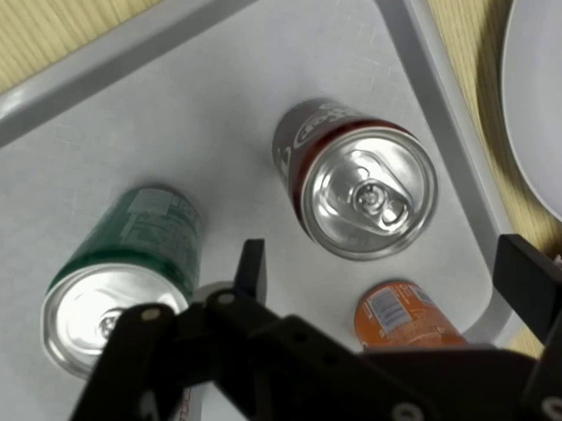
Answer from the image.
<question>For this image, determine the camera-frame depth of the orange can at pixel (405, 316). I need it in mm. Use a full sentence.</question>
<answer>Along the camera's viewing axis, the orange can at pixel (405, 316) is 250 mm out.</answer>
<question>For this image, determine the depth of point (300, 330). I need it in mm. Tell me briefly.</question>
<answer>Along the camera's viewing axis, point (300, 330) is 92 mm out.</answer>
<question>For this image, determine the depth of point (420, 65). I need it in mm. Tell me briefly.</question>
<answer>Along the camera's viewing axis, point (420, 65) is 239 mm out.</answer>
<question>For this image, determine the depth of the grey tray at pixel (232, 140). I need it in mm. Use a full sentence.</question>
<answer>Along the camera's viewing axis, the grey tray at pixel (232, 140) is 250 mm out.</answer>
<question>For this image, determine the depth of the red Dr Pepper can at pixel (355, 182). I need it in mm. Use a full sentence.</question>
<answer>Along the camera's viewing axis, the red Dr Pepper can at pixel (355, 182) is 155 mm out.</answer>
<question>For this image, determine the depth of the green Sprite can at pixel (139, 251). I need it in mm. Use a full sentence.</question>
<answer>Along the camera's viewing axis, the green Sprite can at pixel (139, 251) is 165 mm out.</answer>
